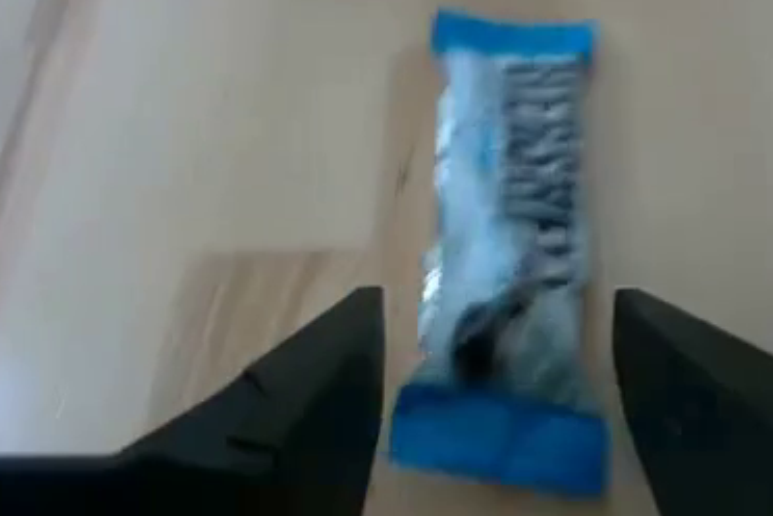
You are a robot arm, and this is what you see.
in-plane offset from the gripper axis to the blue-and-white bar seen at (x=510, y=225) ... 2 mm to the right; 11 mm up.
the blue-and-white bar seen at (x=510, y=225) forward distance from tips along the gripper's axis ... 11 mm.
